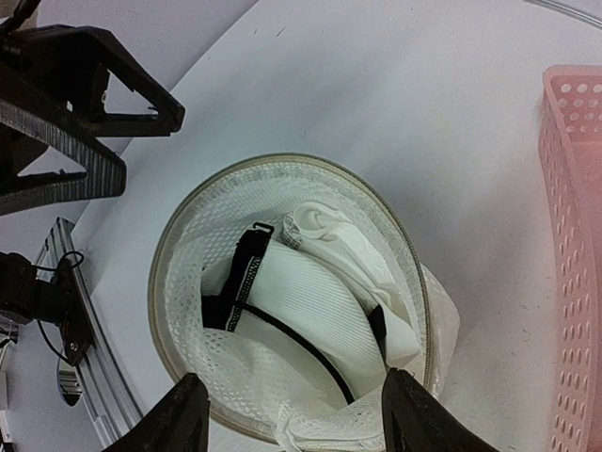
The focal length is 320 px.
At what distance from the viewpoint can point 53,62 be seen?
0.118 metres

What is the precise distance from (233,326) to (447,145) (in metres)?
0.235

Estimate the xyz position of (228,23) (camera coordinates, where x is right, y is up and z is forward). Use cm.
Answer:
(-13.1, 40.0, 54.0)

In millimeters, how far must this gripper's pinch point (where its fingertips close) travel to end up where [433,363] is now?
64

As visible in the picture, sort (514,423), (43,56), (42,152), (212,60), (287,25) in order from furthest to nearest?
(212,60) → (287,25) → (514,423) → (42,152) → (43,56)

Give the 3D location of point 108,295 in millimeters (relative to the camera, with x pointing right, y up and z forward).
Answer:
(-269, -99, 409)

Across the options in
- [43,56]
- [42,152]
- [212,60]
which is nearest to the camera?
[43,56]

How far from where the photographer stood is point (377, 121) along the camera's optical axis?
30.7 centimetres

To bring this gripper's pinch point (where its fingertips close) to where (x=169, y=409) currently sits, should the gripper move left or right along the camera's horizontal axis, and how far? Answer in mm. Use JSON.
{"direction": "left", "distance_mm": 32}

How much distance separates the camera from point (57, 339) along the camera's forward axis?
0.422m

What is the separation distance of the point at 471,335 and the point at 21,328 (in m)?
0.816

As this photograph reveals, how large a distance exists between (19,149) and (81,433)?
432mm

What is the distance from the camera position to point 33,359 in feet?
1.479

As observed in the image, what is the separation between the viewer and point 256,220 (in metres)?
0.189

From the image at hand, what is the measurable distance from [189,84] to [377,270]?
49.4 centimetres

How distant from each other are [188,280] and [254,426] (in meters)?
0.101

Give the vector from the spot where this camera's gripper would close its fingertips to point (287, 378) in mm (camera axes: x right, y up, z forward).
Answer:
(-5, -36, 79)

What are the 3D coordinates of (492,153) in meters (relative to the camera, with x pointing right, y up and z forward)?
(0.173, 0.065, 0.242)

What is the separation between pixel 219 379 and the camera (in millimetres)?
176

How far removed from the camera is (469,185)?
0.798 feet

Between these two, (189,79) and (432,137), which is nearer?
(432,137)

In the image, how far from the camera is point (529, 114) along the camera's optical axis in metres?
0.235

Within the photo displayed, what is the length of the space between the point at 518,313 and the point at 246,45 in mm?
524

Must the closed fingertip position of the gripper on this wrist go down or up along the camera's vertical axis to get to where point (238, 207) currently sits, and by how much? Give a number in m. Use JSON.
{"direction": "up", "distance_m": 0.061}

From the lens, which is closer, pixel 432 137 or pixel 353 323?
pixel 353 323

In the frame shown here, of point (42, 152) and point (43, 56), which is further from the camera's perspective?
point (42, 152)

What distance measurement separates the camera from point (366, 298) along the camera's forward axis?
18.0cm
